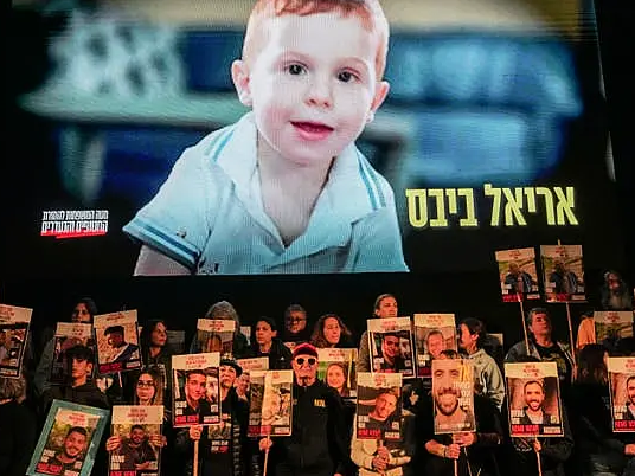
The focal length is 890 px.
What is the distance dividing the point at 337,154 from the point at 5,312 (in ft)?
6.26

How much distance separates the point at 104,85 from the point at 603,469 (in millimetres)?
3313

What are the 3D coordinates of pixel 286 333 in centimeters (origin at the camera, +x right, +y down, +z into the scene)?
(-16, 50, 463)

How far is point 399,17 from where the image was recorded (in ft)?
16.5

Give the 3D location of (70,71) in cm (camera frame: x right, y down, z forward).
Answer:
(-139, -94, 500)

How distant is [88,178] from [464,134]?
2075 mm

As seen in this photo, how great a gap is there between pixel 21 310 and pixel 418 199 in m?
2.13

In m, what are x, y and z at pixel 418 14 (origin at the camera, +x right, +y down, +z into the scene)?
(0.58, -1.27, 5.03)

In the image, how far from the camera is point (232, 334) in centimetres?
456

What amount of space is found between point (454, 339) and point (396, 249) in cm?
59

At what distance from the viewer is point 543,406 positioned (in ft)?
13.9

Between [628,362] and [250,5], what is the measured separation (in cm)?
281

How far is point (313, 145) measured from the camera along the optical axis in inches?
192

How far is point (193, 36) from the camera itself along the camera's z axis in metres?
5.02

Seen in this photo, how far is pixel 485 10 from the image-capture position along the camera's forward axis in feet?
16.6

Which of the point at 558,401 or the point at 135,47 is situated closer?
the point at 558,401

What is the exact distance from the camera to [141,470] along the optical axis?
4.22 m

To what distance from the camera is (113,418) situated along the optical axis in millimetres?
4267

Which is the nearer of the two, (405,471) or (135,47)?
(405,471)

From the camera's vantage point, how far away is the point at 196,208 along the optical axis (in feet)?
15.7
